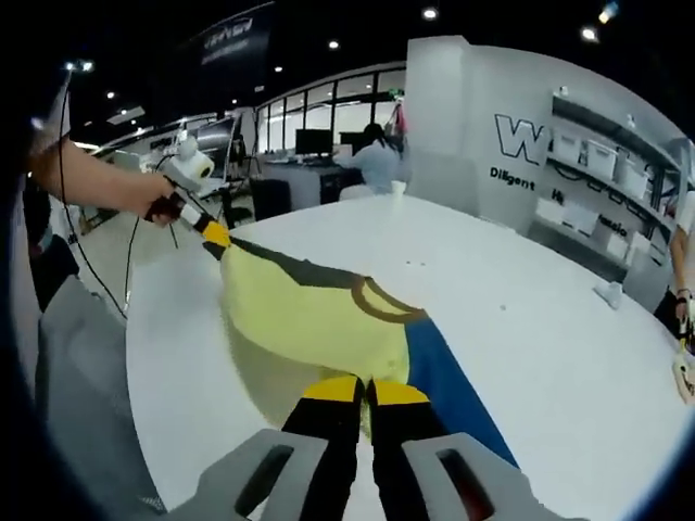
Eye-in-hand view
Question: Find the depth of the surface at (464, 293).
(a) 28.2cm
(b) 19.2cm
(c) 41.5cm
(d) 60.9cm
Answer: c

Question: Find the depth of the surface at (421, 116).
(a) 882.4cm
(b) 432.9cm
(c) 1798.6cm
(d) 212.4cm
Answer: d

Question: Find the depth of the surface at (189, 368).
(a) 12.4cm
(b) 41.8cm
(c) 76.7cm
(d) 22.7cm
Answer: d

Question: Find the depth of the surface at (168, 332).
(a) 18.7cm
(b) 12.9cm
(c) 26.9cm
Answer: c

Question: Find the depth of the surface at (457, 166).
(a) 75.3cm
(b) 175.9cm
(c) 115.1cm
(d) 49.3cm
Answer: c

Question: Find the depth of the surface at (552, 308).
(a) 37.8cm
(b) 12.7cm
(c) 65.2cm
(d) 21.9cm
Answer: a

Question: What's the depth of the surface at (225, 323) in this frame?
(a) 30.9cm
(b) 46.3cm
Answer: a

